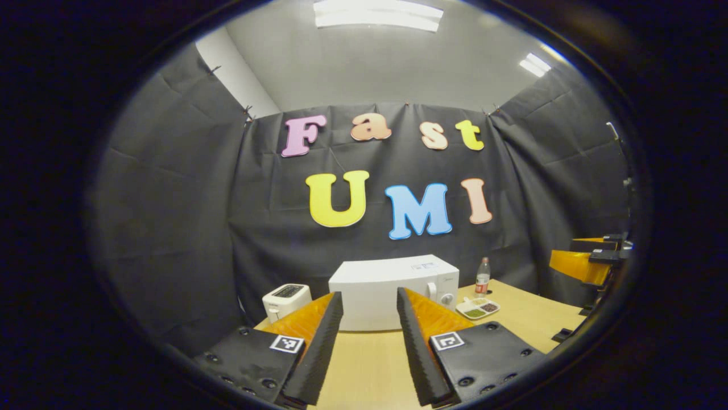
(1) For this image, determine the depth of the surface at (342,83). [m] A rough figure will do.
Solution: approx. 1.96m
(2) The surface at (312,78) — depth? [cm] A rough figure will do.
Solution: approx. 181cm
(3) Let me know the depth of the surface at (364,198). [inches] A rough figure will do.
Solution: approx. 38in
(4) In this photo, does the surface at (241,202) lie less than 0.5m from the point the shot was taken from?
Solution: no
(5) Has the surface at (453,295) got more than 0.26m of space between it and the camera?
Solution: yes
